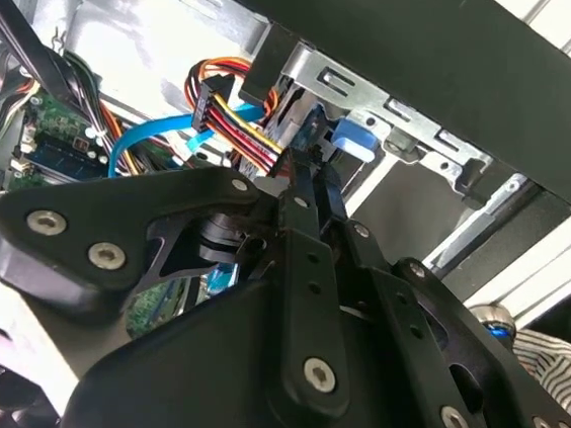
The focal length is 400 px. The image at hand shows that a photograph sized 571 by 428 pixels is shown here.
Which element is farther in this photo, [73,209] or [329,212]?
[329,212]

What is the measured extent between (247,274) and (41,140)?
0.270m

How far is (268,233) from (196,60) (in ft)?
0.725

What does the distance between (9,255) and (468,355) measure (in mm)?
99

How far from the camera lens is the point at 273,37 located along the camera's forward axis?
118 millimetres

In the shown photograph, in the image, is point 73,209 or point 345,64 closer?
point 73,209

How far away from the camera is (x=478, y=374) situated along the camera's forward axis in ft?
0.313

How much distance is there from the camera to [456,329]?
0.336ft

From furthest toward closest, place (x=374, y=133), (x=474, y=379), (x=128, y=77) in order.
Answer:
(x=128, y=77), (x=374, y=133), (x=474, y=379)

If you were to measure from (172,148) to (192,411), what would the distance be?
222 mm

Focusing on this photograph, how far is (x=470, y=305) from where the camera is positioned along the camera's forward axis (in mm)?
441

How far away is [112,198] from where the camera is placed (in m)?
0.082

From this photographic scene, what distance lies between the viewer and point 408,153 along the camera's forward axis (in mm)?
157

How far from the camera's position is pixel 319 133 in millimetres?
155

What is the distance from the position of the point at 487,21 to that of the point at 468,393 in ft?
0.322

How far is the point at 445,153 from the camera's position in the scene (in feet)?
0.465

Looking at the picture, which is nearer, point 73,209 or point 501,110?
point 73,209

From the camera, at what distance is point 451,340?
4.01 inches

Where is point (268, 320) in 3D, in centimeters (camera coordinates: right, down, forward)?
(-0.3, 2.0, 7.8)

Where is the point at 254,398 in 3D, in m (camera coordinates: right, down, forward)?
(-0.005, 0.029, 0.063)

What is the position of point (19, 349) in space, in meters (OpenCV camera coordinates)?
(-0.046, 0.023, 0.068)

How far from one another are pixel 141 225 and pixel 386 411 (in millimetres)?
58

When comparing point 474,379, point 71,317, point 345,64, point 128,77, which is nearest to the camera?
point 71,317
